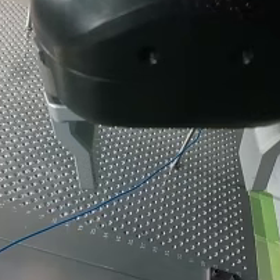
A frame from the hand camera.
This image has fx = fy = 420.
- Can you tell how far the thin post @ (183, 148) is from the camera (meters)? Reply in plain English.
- From where the picture was taken, the thin post @ (183, 148) is about 0.815 meters away.
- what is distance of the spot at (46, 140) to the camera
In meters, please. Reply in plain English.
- The camera is separated from the spot at (46, 140) by 0.742 meters.
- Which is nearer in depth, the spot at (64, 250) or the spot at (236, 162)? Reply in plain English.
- Of the spot at (64, 250) and the spot at (236, 162), the one in front from the camera's view is the spot at (64, 250).
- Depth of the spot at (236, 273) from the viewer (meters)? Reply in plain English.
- As far as I can tell, the spot at (236, 273) is 0.650 meters from the camera.
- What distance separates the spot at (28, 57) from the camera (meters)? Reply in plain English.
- The depth at the spot at (28, 57) is 0.909 meters.
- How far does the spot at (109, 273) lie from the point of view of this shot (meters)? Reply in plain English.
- In camera coordinates, the spot at (109, 273) has a depth of 0.586 meters.
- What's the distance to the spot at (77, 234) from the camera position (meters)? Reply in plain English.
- Measured from the camera, the spot at (77, 234) is 0.618 meters away.
